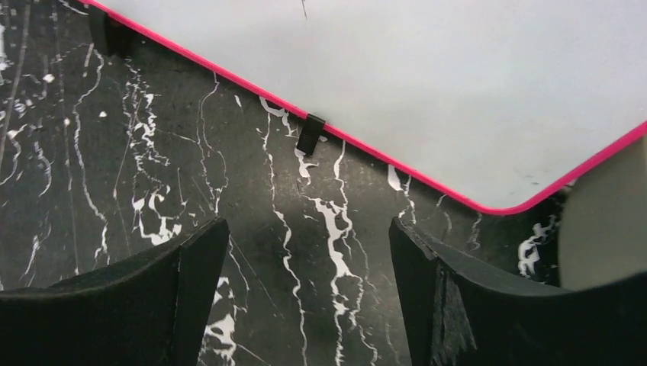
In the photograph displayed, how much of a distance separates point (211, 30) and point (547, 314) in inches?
8.73

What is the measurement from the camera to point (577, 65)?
15.1 cm

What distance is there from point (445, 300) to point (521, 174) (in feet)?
0.502

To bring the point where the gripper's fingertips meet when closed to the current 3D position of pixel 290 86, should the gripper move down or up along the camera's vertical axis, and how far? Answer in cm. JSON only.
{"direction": "up", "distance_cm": 8.3}

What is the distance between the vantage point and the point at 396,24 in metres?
0.166

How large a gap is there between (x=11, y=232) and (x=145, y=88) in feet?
0.472

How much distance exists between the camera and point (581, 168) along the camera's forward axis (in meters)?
0.186

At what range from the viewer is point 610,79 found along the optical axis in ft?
0.494

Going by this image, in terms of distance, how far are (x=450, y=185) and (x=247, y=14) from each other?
16.9 cm

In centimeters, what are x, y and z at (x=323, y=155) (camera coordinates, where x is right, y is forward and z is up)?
(0.0, 25.6, 2.4)

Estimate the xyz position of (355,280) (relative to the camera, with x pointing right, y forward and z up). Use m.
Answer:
(0.024, 0.253, -0.072)

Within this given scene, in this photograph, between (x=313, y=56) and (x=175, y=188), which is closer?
(x=313, y=56)

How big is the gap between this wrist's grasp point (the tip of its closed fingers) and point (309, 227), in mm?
105

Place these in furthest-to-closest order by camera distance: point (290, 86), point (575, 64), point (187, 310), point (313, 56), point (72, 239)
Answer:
point (72, 239), point (290, 86), point (313, 56), point (575, 64), point (187, 310)

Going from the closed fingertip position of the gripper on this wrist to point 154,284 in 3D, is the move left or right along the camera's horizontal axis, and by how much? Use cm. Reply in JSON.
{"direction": "left", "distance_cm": 3.6}

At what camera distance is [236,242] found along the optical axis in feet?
0.819

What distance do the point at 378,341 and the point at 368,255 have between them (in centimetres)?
6.6

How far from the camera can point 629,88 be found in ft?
0.494

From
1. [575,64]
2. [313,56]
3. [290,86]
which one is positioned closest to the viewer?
[575,64]

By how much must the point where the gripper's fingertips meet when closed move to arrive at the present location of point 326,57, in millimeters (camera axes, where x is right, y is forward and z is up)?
(10, 43, 93)

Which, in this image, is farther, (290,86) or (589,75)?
(290,86)

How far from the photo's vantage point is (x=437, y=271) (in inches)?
3.50

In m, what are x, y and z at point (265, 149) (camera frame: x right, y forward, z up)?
(-0.045, 0.254, 0.028)

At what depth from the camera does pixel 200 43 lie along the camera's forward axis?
0.216 m

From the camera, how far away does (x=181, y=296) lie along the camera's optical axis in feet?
0.331

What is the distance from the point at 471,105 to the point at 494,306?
0.484ft

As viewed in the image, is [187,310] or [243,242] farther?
[243,242]
